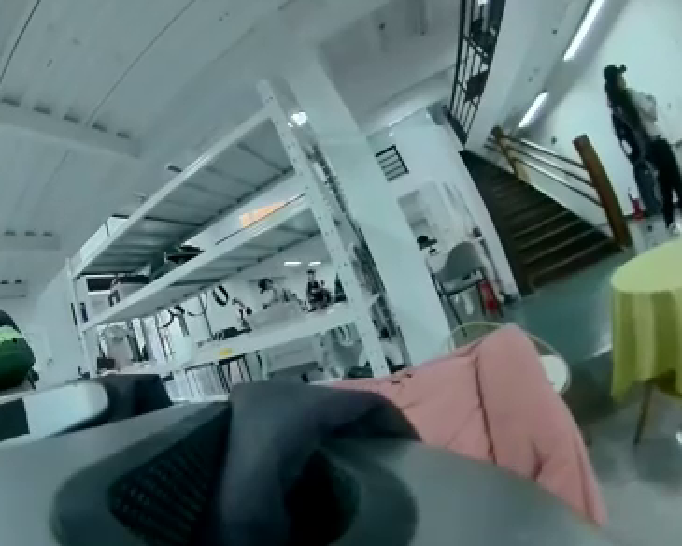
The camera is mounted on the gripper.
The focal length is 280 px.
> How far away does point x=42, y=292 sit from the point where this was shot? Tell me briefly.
The camera depth at point x=42, y=292 is 301 centimeters.
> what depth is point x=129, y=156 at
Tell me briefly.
The z-distance from the camera to point x=129, y=156 is 173 centimeters.
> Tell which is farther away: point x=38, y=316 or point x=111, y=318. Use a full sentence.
Between point x=38, y=316 and point x=111, y=318, the object deeper in the scene is point x=38, y=316.
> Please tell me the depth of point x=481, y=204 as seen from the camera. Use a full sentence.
As far as I can tell, point x=481, y=204 is 312 centimeters from the camera.
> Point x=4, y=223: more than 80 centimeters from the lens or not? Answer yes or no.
yes
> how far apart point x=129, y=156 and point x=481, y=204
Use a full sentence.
The real-world distance between point x=129, y=156 and point x=481, y=204 is approximately 351 centimeters.
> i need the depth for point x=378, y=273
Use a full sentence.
As far as I can tell, point x=378, y=273 is 144 centimeters from the camera.
